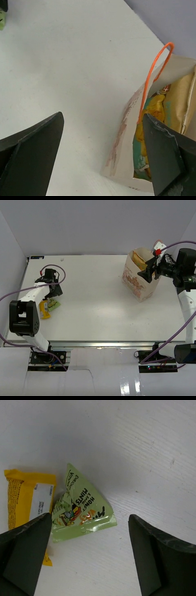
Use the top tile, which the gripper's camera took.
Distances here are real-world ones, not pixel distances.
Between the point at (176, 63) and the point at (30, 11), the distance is 21.5 inches.
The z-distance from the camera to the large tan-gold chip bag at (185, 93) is 11.5 inches.
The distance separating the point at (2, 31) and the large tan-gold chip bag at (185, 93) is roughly 22.5 inches.
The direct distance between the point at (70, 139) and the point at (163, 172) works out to 16.0 inches.
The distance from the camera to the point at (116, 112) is 20.5 inches.
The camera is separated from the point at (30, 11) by 24.5 inches.
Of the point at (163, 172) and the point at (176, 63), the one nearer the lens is the point at (163, 172).
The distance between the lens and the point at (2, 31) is 22.8 inches.
